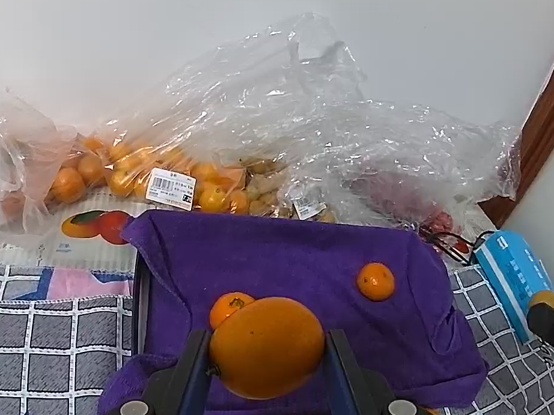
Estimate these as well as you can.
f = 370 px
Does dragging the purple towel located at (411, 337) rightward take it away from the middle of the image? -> yes
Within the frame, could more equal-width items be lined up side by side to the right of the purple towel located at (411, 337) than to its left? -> no
